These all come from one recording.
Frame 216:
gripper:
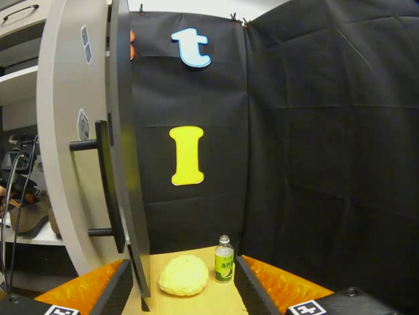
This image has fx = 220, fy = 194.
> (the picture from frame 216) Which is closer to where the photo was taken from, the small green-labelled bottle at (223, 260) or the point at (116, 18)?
The point at (116, 18)
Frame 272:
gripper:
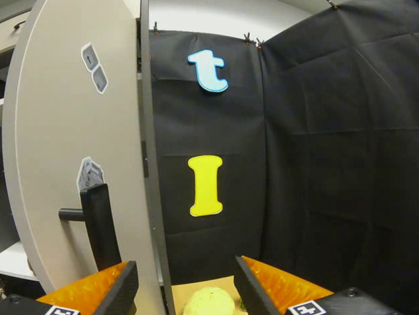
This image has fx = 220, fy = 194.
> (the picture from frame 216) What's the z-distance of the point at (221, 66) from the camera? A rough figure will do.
~1.09m
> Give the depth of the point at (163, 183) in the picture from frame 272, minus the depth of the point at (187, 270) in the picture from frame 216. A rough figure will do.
0.34m
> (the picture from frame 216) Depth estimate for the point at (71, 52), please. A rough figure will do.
~0.16m
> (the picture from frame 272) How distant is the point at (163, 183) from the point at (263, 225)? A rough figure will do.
~0.64m
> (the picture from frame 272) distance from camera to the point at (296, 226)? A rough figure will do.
~0.96m
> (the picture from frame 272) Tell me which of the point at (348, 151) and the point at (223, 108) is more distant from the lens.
The point at (223, 108)
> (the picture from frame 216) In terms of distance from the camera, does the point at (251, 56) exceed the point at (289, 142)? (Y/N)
Y
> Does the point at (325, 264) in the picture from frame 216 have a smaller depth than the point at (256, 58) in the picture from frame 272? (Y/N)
Y
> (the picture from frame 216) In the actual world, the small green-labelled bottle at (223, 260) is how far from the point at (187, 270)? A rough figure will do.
~0.13m
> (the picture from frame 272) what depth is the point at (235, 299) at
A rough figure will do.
~0.64m
